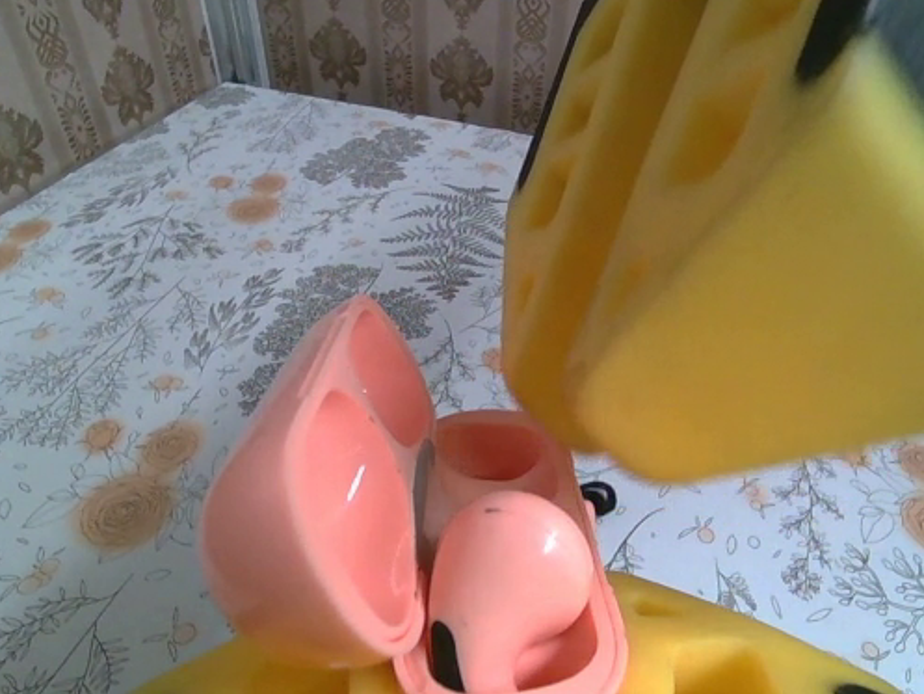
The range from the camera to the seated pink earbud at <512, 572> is 6 cm.
